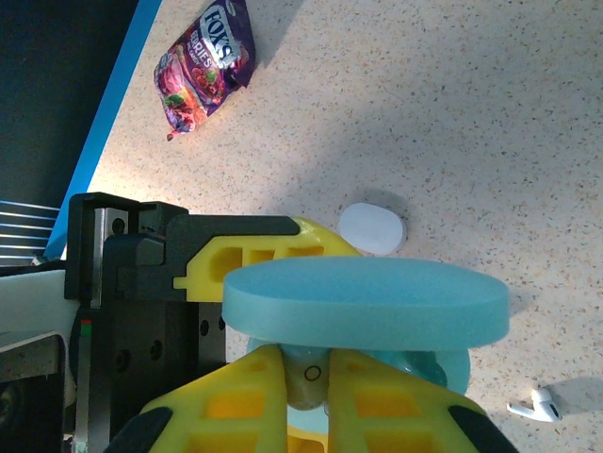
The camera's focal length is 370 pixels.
What's the 3D distance the purple candy packet @ (203, 71) to the small pale earbud @ (545, 406)? Measure in cm.
45.0
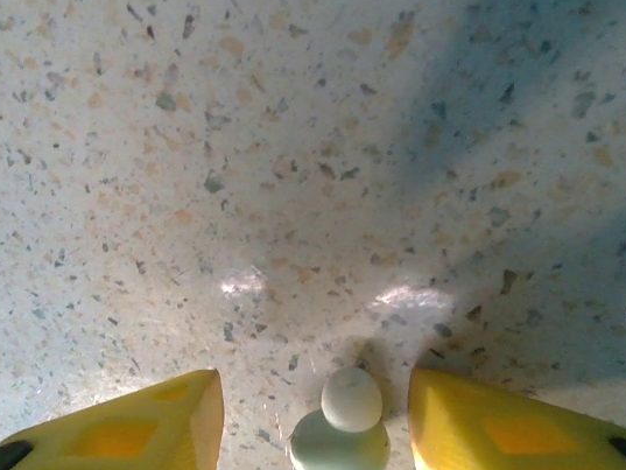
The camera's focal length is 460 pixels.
What's the 3D distance the loose earbud @ (342, 441) to the point at (152, 147)? Measure in cm.
6.7
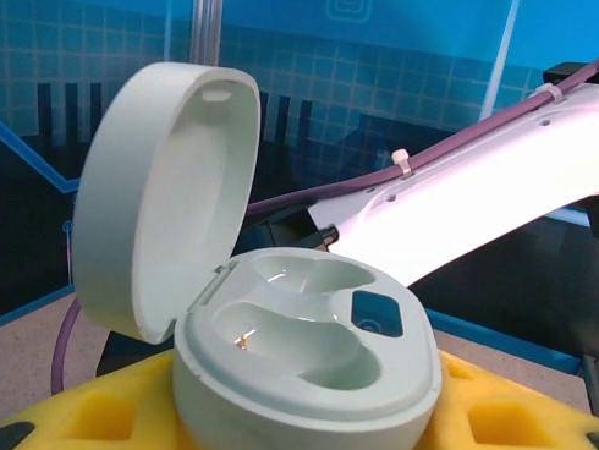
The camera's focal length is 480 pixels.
What's the 3D distance the point at (240, 65) to the lid-up charging case @ (301, 357)? Measure in cm.
83.9
